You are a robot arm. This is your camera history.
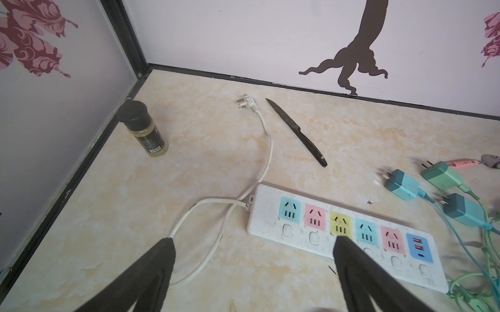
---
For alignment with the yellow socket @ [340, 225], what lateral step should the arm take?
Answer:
right: 143 millimeters
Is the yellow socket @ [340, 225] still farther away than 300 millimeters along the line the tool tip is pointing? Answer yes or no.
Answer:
no
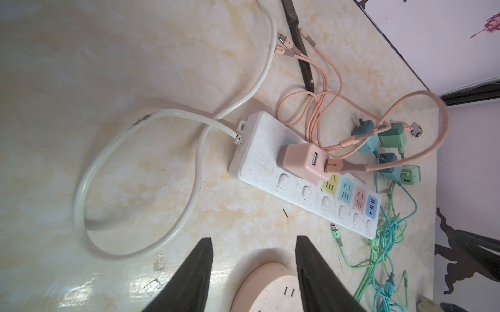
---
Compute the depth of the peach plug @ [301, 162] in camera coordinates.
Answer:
roughly 169 millimeters
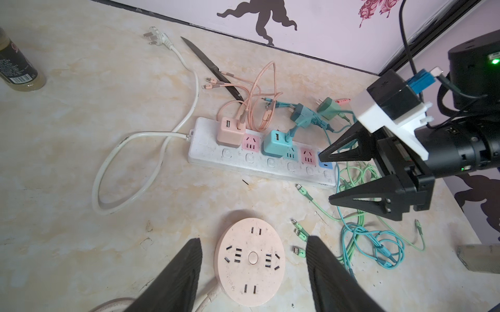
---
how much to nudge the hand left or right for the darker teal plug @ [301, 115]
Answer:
right: 118 millimeters
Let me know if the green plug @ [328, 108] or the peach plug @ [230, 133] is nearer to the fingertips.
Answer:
the peach plug
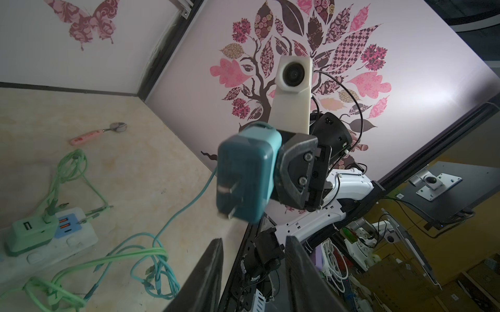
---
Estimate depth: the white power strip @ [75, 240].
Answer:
roughly 294 millimeters
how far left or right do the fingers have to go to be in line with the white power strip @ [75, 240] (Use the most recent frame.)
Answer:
left: 298 millimeters
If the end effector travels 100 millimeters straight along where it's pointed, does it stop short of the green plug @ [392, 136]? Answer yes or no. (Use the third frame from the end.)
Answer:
yes
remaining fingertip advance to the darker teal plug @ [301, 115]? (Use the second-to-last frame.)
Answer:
roughly 342 millimeters
